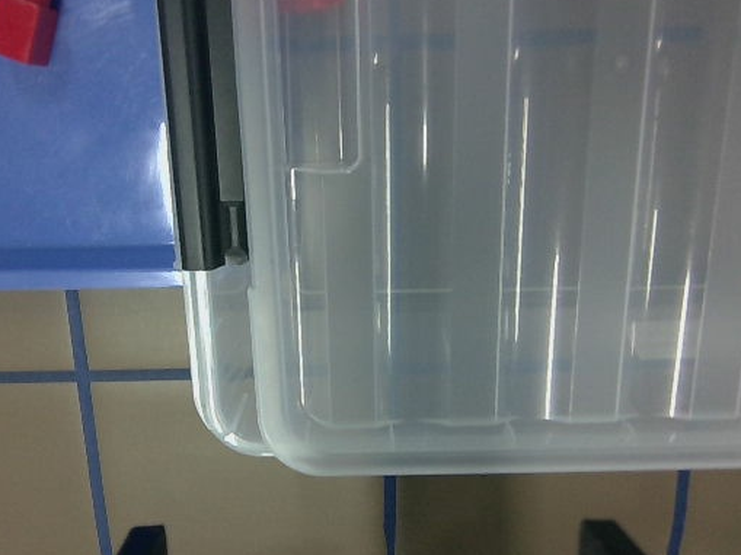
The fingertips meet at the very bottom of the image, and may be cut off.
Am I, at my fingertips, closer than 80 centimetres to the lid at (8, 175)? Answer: yes
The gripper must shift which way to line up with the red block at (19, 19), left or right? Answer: left
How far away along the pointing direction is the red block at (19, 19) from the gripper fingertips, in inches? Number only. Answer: 11.3
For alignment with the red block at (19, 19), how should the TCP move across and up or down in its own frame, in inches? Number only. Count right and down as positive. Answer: [-7.9, -7.9]
